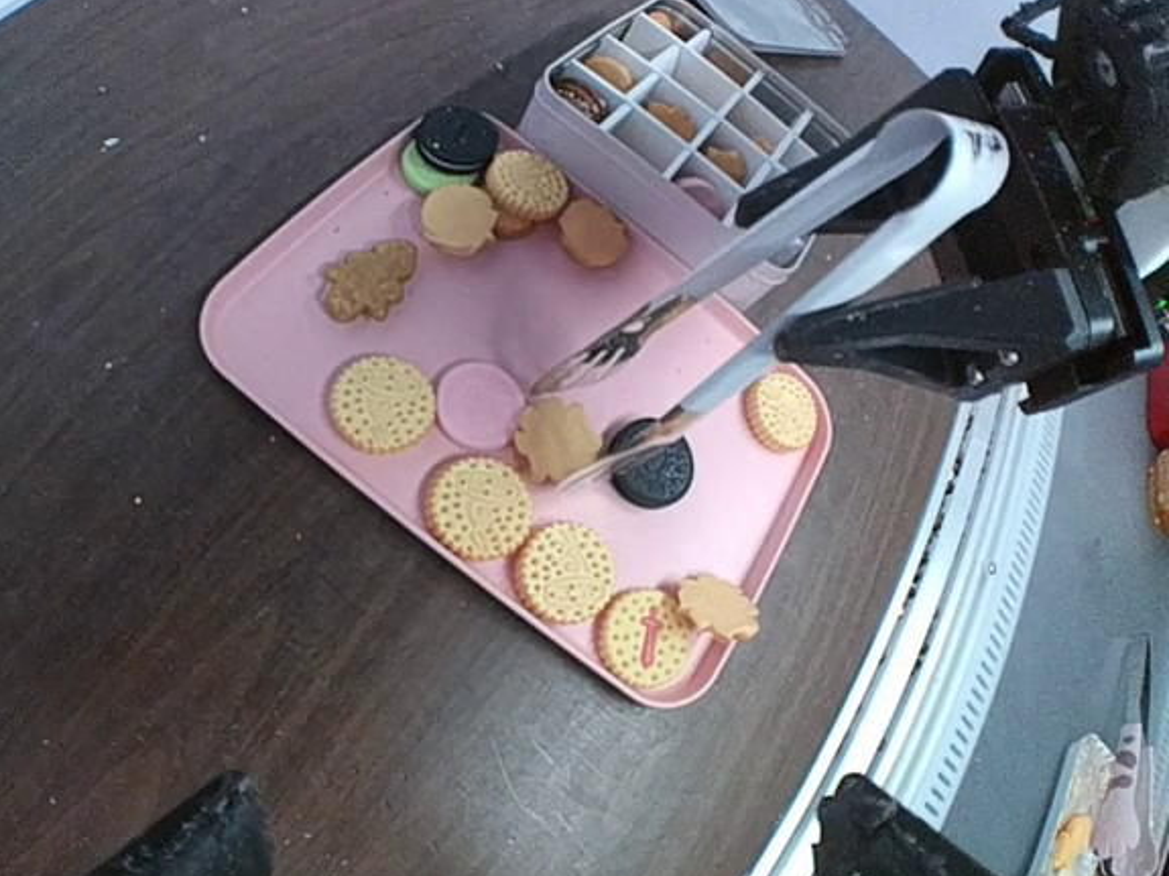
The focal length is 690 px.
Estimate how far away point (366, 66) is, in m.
0.371
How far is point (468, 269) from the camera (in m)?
0.348
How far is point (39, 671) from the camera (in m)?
0.234
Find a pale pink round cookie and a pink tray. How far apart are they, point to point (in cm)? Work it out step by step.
Pale pink round cookie: pixel (480, 397), depth: about 32.7 cm
Pink tray: pixel (515, 305), depth: about 35.0 cm
Gap across the image: about 5.3 cm
Depth gap = 35.0 - 32.7 = 2.3 cm
Distance = sqrt(gap across the image^2 + depth gap^2) = sqrt(5.3^2 + 2.3^2) = 5.8 cm
